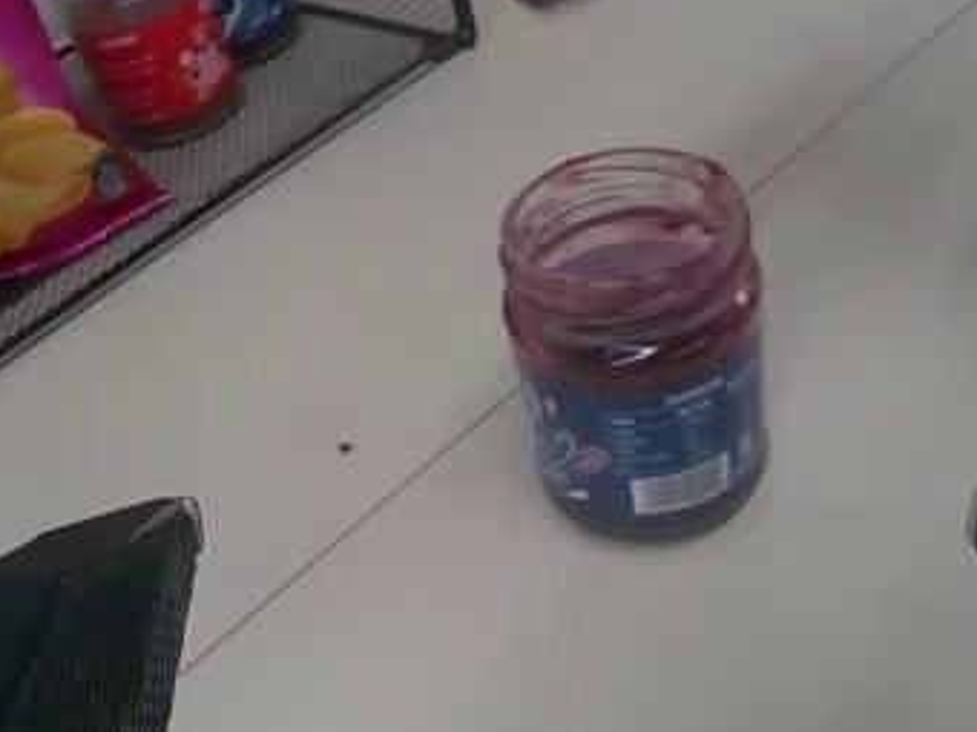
Along its longest axis, how long is the jam at pixel <633, 285>? Write numbers in words.
Three inches.

I'd like to know the width of the jam at pixel <633, 285>. Write numbers in words.
Two inches.

the depth at the jam at pixel <633, 285>? Write numbers in words.
Nine inches.

